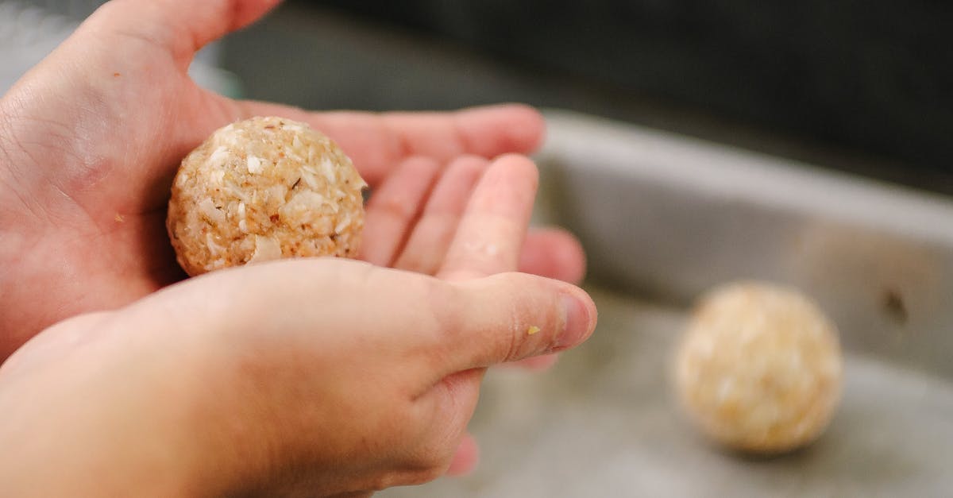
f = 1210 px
the raw meatball located at 265,198 width estimate: 4.2 centimeters.
the raw meatball located at 265,198 depth: 25.6 centimeters.
